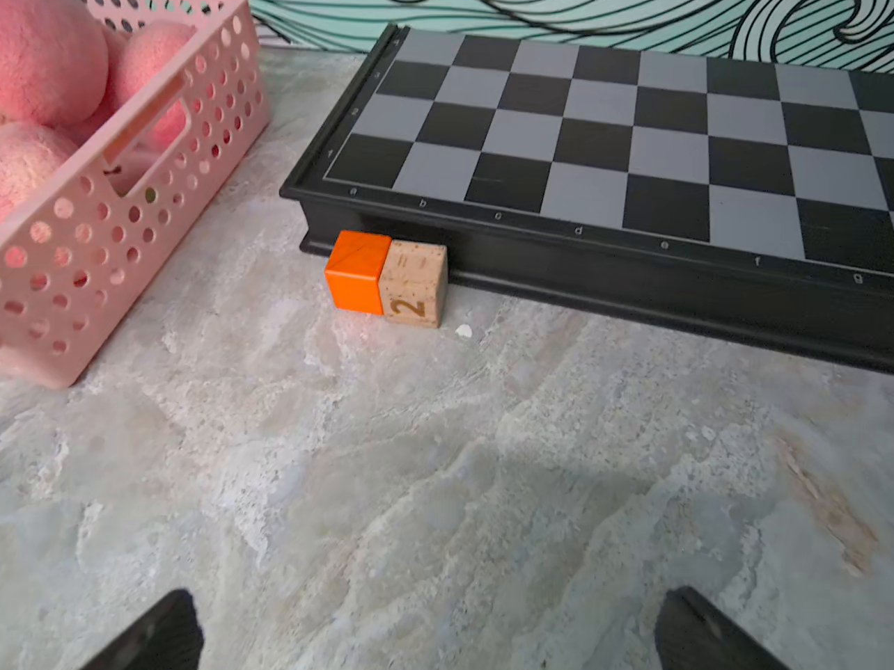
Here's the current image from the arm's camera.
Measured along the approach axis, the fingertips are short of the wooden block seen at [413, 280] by 6.2 in.
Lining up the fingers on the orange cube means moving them 1.2 in left and 0.7 in up.
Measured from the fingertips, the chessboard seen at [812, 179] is 10.9 in away.
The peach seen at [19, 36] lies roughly 12.6 in from the fingertips.
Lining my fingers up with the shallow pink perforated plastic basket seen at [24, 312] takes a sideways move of 6.8 in left.
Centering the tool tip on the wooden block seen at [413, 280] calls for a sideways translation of 0.1 in left.
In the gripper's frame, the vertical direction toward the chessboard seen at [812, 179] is up.
